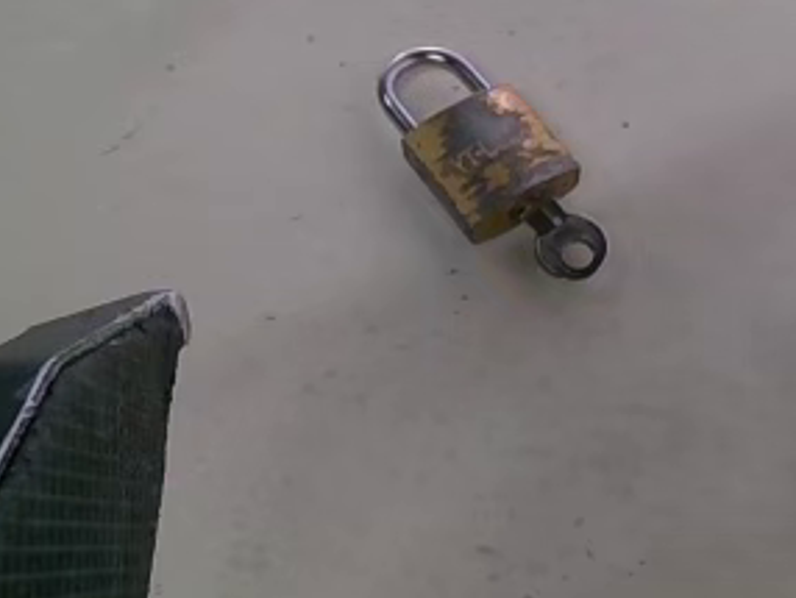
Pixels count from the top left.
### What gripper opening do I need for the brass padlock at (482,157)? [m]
0.023 meters

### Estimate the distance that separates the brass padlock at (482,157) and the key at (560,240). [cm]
2.0 centimeters

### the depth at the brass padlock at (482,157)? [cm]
19.2 centimeters

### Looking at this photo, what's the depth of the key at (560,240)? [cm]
19.3 centimeters

